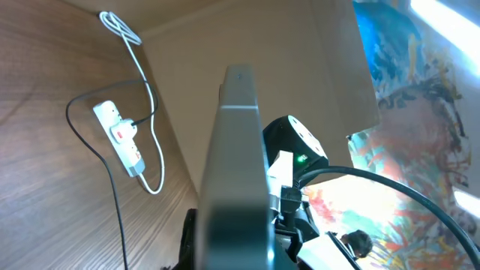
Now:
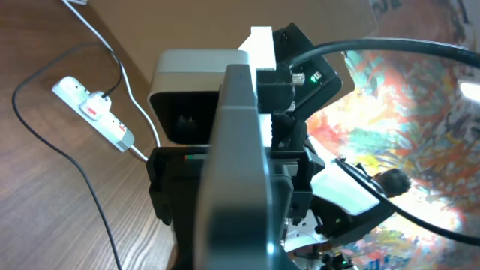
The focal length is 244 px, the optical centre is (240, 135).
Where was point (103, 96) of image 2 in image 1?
[132, 124]
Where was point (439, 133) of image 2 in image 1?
[431, 235]
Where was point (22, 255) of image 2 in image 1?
[22, 251]
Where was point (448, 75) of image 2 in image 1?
[443, 179]
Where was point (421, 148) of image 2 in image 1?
[412, 247]
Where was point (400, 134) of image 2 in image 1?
[392, 226]
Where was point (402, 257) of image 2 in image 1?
out of view
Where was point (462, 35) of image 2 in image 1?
[458, 146]
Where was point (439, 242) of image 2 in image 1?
out of view
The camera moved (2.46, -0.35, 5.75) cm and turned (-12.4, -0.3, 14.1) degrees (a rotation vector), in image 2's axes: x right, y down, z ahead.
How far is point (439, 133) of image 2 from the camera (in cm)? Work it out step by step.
In image 1: (431, 235)
Lens distortion: small
With the camera's turn undone = (431, 235) rotated by (12.4, 0.3, -14.1) degrees = (437, 132)
Shift in x = 437 - 439 = -2 px, too small to triangulate
Depth: about 248.4 cm
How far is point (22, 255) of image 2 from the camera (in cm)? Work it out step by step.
In image 1: (22, 251)
Lens distortion: small
With the camera's turn undone = (22, 251) rotated by (12.4, 0.3, -14.1) degrees = (69, 235)
Shift in x = 69 - 22 = 47 px
Pixels from centre = 69 - 240 = -171 px
Depth = (focal length * move right - pixels from centre * move ahead) / shift = (244 * 2.46 - (-171) * 5.75) / 47 = (600.24 - (-983.25)) / 47 = 1583.49 / 47 = 33.7 cm
